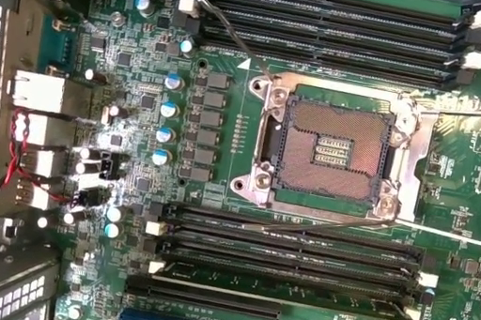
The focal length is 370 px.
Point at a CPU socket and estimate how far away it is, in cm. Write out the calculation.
Pixel: (318, 149)
Endpoints: (258, 137), (415, 165)
Apparent size = sqrt((415 - 258)^2 + (165 - 137)^2) = 159 px
Actual size ≈ 8.5 cm
Distance from the camera = focal length * actual size / apparent size = 370 * 8.5 / 159 = 19.8 cm
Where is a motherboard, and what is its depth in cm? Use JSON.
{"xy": [391, 124], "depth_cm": 20.0}
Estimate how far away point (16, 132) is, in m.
0.18
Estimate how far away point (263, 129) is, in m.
0.20
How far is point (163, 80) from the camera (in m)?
0.20
